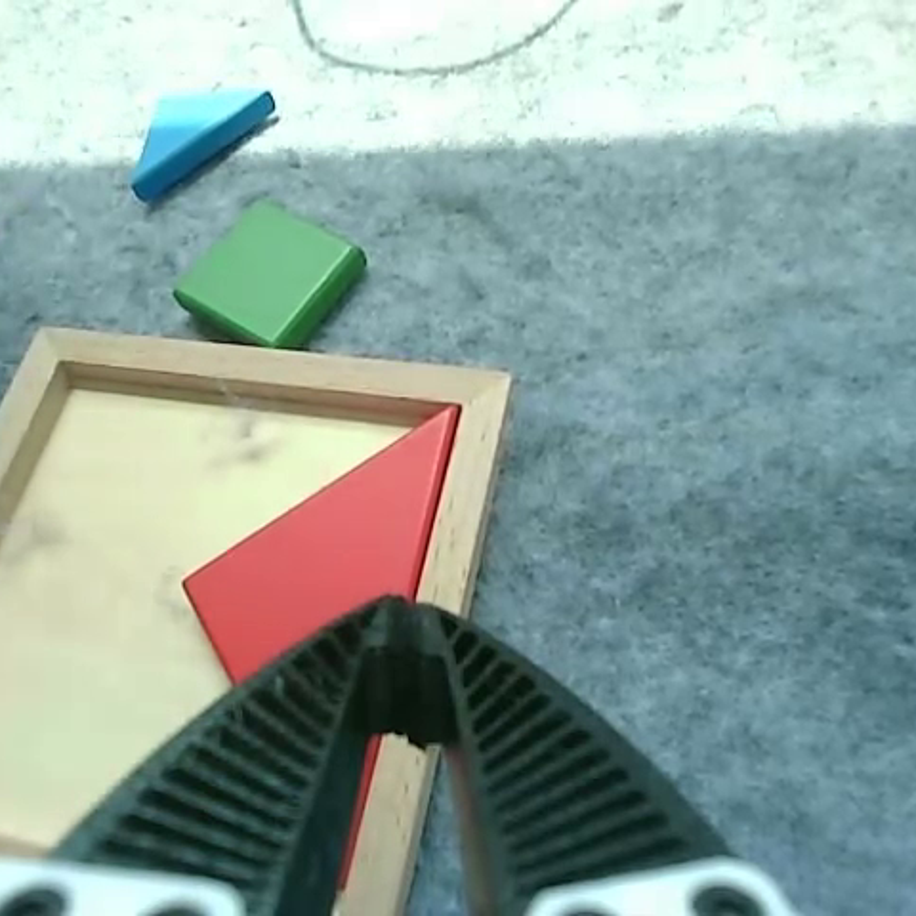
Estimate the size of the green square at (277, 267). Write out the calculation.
True span ≈ 3.5 cm
Edge pixels: (224, 330), (315, 225)
Apparent span = √((315 - 224)² + (330 - 225)²) = 139 px
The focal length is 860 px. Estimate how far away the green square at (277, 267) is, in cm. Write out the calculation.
Depth = focal length · true span / apparent span = 860 · 3.5 / 139 = 21.7 cm
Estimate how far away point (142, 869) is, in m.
0.077
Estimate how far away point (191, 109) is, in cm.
24.3
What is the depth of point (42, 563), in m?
0.191
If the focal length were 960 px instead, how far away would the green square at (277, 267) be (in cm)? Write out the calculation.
Depth = focal length · true span / apparent span = 960 · 3.5 / 139 = 24.2 cm
